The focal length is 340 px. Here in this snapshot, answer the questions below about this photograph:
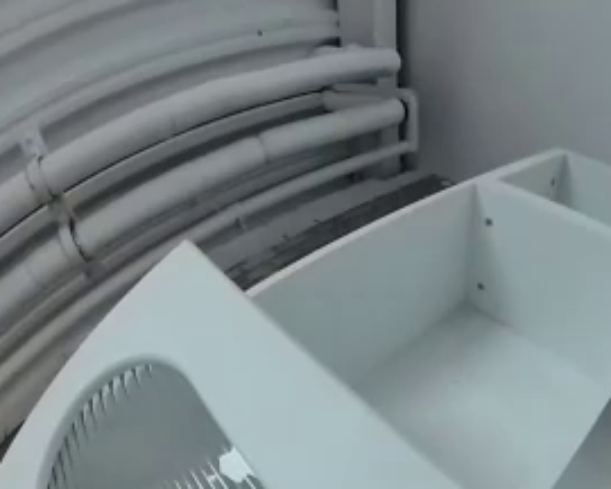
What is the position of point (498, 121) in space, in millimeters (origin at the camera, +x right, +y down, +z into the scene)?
(583, -445, 1042)

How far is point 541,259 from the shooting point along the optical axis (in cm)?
42.9

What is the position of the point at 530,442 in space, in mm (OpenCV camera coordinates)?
(292, 257, 335)

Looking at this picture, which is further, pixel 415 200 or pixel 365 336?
pixel 415 200

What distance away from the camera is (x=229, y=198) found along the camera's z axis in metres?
1.237

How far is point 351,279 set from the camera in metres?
0.430

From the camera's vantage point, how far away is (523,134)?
97.6cm

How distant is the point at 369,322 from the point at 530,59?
95.0cm

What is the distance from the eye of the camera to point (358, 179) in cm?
151.0

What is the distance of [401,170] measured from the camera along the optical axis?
4.922 feet

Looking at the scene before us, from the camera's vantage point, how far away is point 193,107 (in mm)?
852

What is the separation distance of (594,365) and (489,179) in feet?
1.127

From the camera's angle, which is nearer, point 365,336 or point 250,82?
point 365,336

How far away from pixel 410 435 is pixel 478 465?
0.345 feet

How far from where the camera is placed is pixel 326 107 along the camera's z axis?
1463mm

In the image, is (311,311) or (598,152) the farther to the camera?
(598,152)

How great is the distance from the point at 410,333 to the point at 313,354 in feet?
0.640

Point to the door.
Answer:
(284,451)
